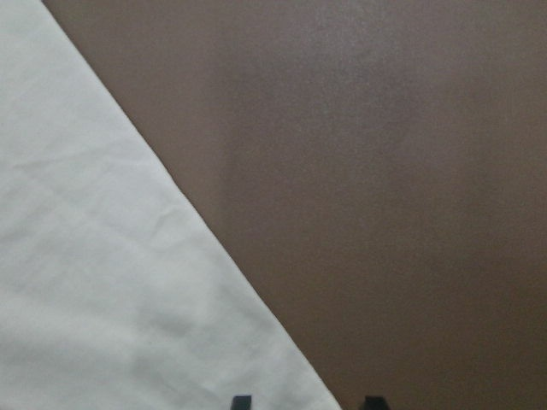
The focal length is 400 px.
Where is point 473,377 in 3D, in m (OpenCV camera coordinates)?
(0.077, 0.067, 0.152)

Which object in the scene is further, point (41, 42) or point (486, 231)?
point (41, 42)

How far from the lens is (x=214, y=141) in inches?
6.85

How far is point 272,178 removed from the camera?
0.169 meters

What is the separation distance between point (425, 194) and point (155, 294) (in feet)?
0.392

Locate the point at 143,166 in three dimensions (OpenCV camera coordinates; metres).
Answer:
(-0.058, -0.016, 0.174)

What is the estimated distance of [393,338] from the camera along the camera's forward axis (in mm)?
157

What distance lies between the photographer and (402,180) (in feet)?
0.542

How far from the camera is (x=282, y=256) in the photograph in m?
0.165

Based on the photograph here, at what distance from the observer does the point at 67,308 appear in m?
0.168

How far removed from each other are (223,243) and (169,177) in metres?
0.037

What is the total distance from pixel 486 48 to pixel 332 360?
14.7cm

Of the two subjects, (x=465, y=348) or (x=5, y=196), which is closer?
(x=465, y=348)

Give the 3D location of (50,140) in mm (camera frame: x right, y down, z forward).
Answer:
(-102, -29, 180)

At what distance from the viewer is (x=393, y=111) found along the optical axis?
16.9 centimetres

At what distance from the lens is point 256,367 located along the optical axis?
15.8 cm

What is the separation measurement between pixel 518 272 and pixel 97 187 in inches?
7.06

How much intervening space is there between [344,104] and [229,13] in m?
0.068

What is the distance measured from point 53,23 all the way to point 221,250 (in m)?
0.137

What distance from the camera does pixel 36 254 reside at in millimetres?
173
